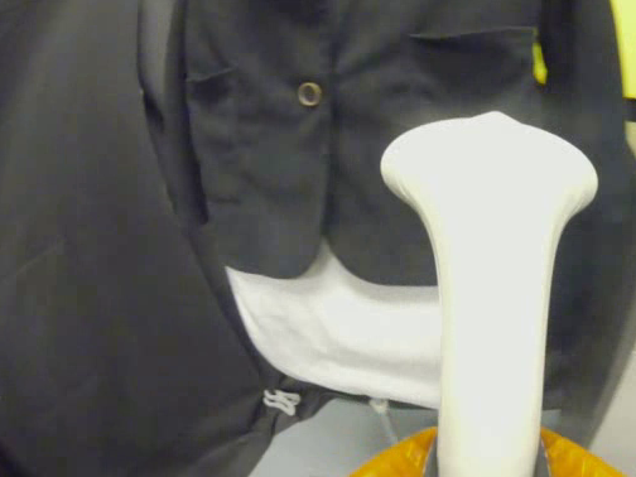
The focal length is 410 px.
- Give me the depth of the spot at pixel x=322, y=222. Give it in metres.
= 0.358
- Depth of the hanging black buttoned jacket at x=380, y=63 from the viewer (metres)?
= 0.293
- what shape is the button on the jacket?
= Round
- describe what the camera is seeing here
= Dark clothing, including a buttoned jacket with white fabric showing below it, fills the view behind a smooth white piece with a flared top and some orange parts at the bottom edge.
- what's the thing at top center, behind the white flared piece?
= It's a dark jacket with a button on the front.
